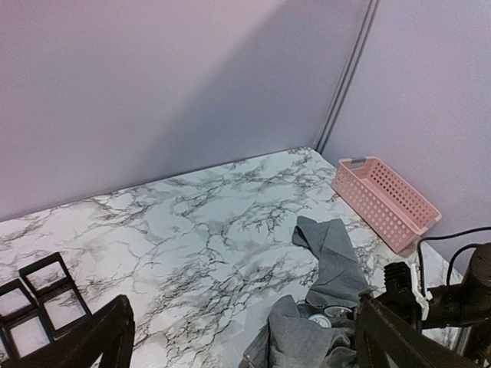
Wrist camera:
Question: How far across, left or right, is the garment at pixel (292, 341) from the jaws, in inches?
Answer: Right: 2 in

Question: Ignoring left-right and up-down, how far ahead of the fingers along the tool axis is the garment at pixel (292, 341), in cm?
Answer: Approx. 10 cm

